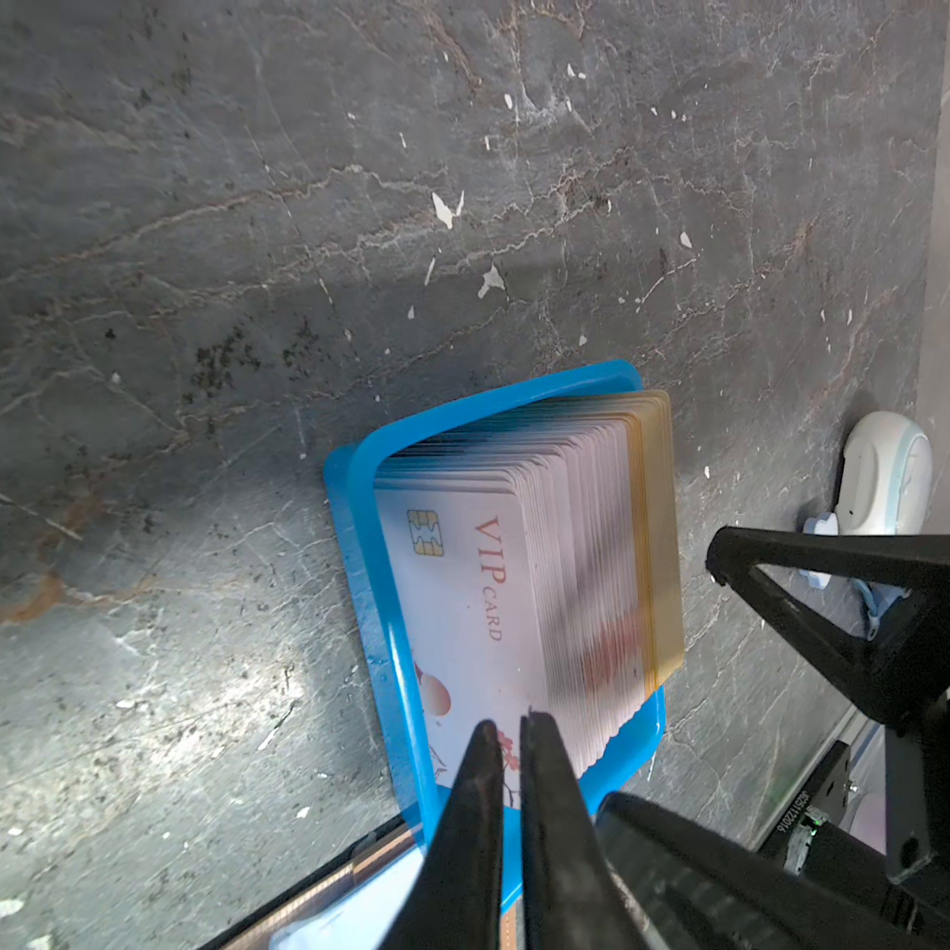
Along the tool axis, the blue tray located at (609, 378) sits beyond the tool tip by 8 centimeters.
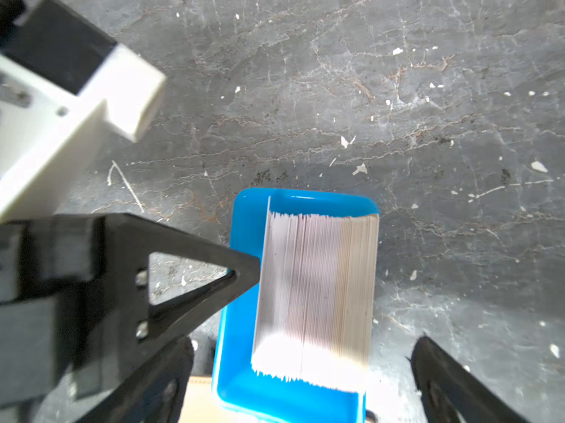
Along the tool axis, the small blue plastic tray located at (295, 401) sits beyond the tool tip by 2 centimeters.
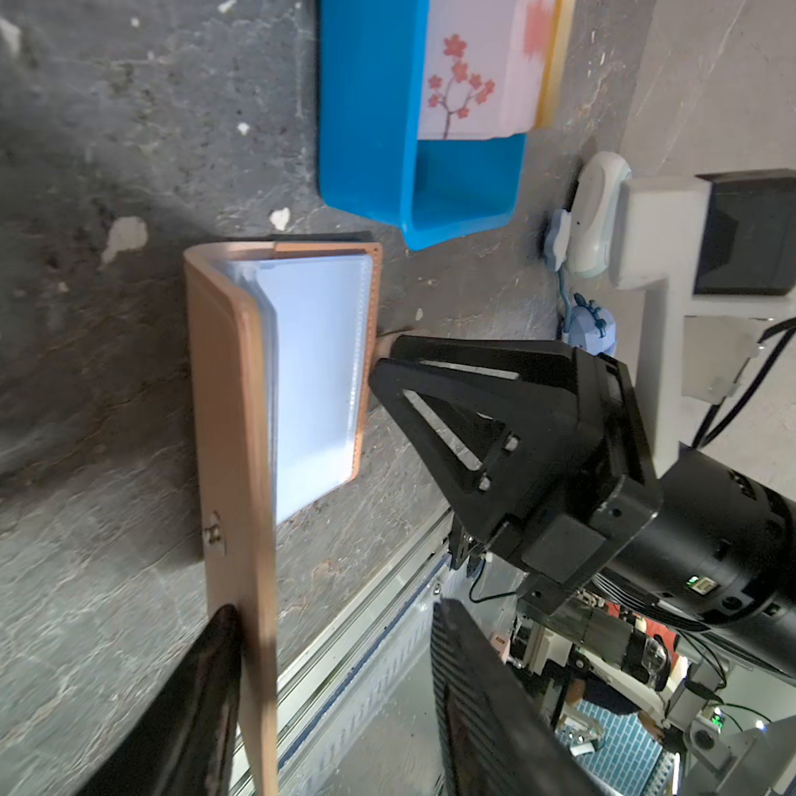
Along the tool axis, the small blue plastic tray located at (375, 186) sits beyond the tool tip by 8 centimeters.
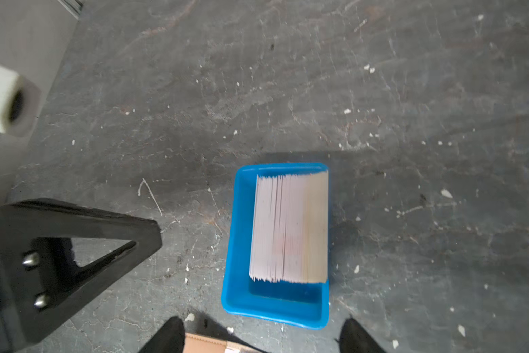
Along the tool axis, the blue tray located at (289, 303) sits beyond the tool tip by 8 centimeters.
